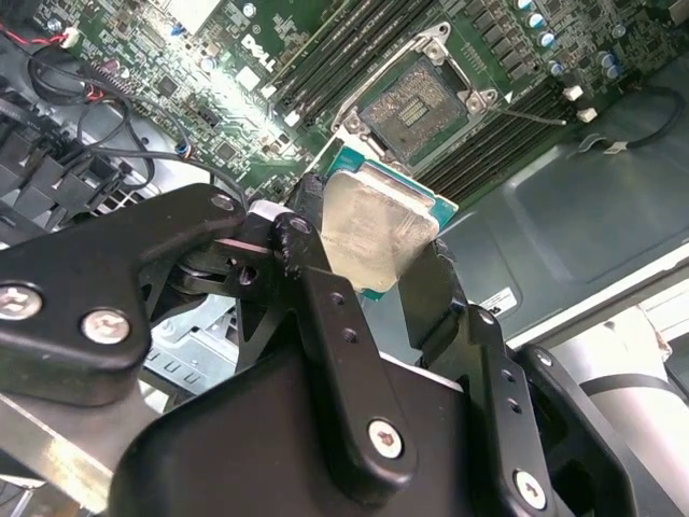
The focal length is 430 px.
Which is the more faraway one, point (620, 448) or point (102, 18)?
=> Point (102, 18).
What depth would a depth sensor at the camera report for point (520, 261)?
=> 270mm.
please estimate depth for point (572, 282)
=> 231mm.
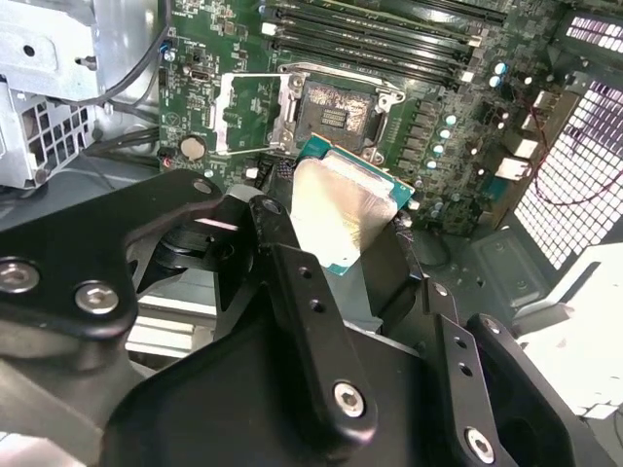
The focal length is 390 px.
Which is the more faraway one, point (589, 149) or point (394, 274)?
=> Point (589, 149).
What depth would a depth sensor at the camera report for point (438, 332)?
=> 93mm.
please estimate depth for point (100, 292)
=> 62mm.
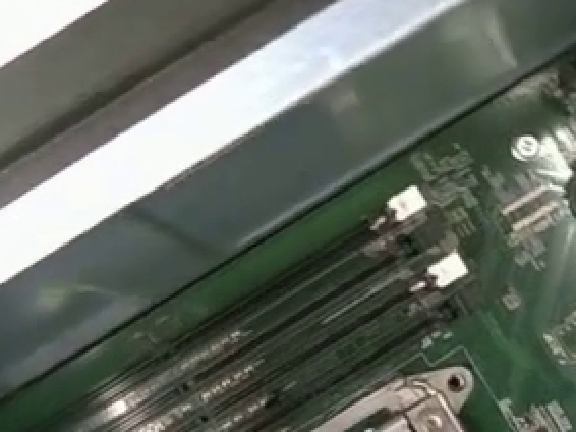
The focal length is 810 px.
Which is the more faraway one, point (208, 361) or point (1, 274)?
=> Point (208, 361).
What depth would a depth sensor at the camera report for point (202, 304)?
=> 229mm.
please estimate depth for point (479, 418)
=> 222mm.
